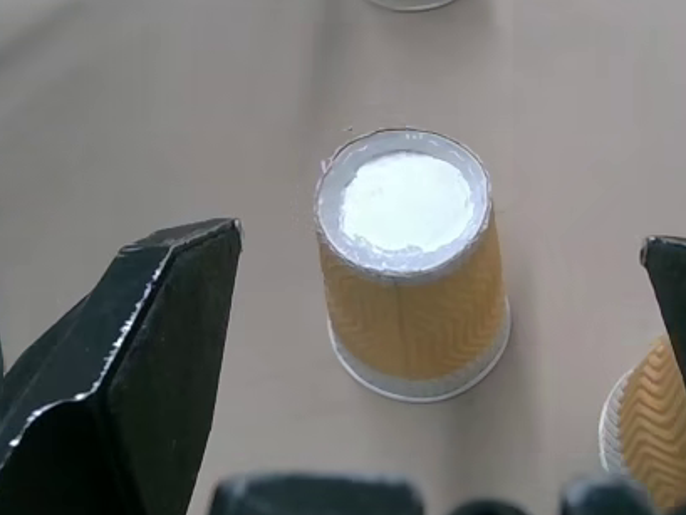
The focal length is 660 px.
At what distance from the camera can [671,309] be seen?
0.304 ft

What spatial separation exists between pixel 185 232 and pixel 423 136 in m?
0.13

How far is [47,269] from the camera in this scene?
0.29m

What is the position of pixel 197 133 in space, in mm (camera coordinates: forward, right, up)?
(318, -68, 59)

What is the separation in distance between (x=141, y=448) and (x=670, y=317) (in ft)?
0.24

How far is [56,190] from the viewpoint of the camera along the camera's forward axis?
31.2cm

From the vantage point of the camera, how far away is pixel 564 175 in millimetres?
281

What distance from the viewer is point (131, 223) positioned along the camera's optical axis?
29.7 centimetres

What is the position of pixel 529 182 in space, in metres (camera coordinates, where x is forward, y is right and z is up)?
(0.282, 0.081, 0.033)

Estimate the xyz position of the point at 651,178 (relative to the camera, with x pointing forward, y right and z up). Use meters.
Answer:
(0.274, 0.132, 0.034)

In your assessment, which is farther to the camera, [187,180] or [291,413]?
[187,180]

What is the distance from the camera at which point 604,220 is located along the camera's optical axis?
26.7 centimetres

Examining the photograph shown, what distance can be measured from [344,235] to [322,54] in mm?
178

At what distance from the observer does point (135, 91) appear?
0.34m

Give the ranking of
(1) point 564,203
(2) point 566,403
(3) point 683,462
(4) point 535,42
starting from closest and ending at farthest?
(3) point 683,462, (2) point 566,403, (1) point 564,203, (4) point 535,42

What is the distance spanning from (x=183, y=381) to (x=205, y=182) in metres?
0.23

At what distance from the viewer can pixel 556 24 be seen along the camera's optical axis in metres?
0.33

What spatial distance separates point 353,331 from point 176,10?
0.24 metres

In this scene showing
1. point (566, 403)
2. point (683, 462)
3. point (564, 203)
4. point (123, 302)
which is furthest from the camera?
point (564, 203)

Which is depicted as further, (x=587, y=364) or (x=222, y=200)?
(x=222, y=200)

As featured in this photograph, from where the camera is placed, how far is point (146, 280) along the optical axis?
7.2cm

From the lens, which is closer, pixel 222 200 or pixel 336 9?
pixel 222 200

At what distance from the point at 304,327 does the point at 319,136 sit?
9.6 centimetres
